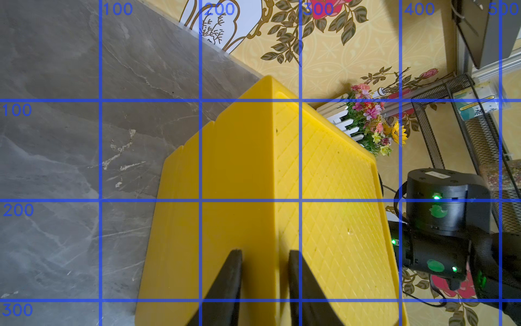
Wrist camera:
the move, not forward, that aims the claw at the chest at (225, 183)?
2.4cm to the left; 2.0cm up
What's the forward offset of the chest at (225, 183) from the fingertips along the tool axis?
3.7cm
